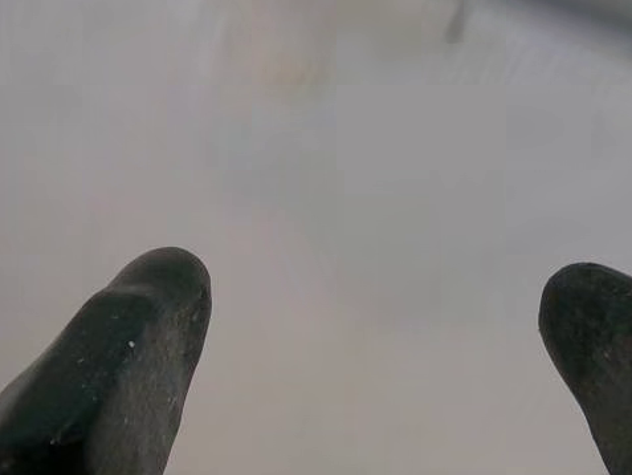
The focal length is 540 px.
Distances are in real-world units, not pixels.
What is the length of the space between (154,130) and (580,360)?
0.153m

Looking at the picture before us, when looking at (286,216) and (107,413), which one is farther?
(286,216)

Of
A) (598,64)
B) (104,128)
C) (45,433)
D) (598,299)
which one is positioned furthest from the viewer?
(104,128)

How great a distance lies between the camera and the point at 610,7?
147 mm

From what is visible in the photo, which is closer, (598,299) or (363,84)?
(598,299)

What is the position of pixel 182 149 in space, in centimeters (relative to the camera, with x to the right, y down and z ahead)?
(-4.7, -3.1, 19.1)

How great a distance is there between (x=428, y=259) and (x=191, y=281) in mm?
130

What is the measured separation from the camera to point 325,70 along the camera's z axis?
6.69 inches

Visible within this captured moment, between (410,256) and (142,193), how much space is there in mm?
104

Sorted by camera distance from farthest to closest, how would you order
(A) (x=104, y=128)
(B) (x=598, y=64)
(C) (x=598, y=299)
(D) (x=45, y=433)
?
1. (A) (x=104, y=128)
2. (B) (x=598, y=64)
3. (C) (x=598, y=299)
4. (D) (x=45, y=433)

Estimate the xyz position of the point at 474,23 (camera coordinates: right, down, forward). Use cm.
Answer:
(4.7, -6.3, 15.6)

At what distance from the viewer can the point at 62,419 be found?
0.058 meters

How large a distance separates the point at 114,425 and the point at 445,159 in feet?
0.477

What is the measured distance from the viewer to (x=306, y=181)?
0.635ft

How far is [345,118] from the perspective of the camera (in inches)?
7.02

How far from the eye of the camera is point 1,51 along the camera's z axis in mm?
177

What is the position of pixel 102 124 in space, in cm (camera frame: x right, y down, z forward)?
(-7.4, -3.9, 18.9)

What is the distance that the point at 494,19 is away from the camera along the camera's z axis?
154 millimetres

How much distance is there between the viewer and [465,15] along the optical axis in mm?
155

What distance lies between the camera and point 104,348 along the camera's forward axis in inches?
2.61

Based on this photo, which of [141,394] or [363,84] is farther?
[363,84]

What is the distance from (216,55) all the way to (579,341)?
13.5cm
